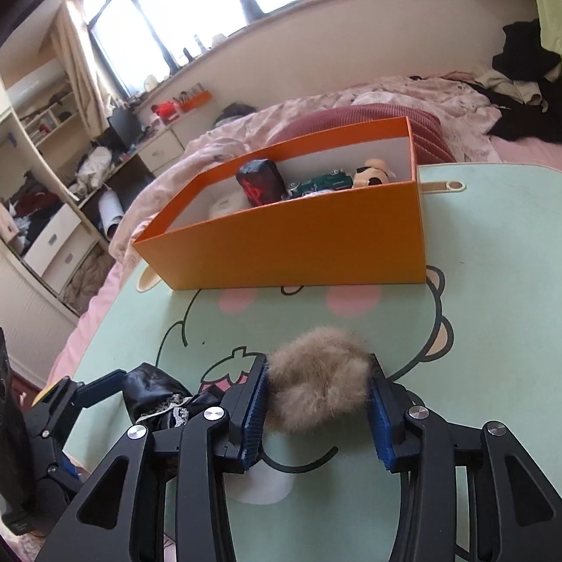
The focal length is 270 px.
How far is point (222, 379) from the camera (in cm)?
16.5
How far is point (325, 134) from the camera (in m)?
0.218
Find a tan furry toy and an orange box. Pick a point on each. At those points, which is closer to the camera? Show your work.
Tan furry toy: pixel (319, 375), depth ~ 9.9 cm
Orange box: pixel (359, 234), depth ~ 14.4 cm
Compare the depths: 9.9 < 14.4
Closer: tan furry toy
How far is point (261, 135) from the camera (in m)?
0.750
